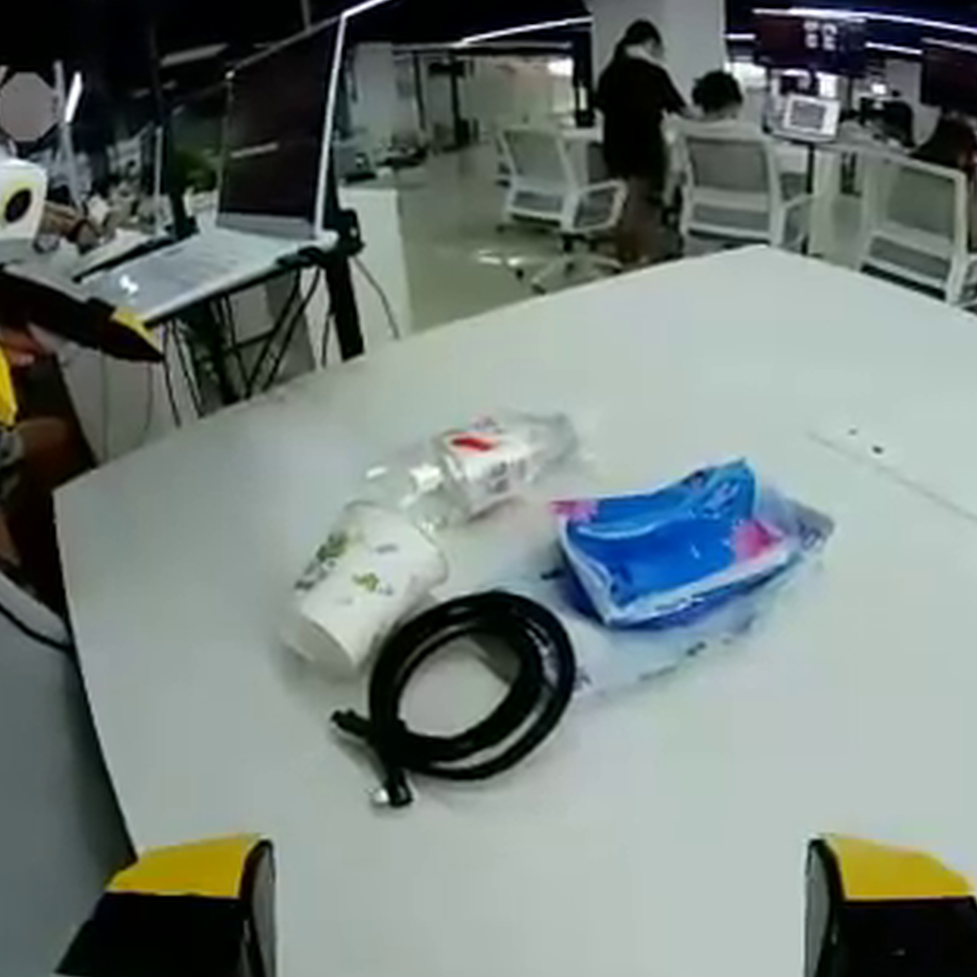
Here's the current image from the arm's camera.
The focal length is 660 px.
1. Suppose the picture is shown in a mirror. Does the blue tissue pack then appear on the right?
no
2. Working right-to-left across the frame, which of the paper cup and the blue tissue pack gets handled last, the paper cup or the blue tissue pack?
the paper cup
